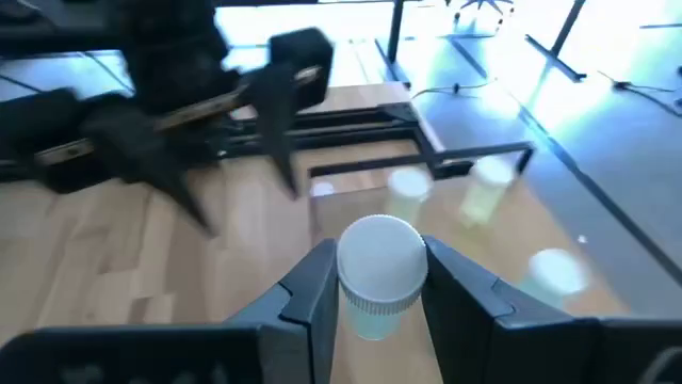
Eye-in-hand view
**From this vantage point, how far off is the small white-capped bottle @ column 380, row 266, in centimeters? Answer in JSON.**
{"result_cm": 9.4}

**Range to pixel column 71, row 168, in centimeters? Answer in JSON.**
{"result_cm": 18.9}

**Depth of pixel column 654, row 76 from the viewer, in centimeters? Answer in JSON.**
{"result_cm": 251.6}

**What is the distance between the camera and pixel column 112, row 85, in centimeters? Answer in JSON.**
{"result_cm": 66.6}

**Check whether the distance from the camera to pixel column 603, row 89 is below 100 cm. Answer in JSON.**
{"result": false}

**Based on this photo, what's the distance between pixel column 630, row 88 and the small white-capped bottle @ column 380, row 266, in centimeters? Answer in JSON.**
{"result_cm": 316.7}

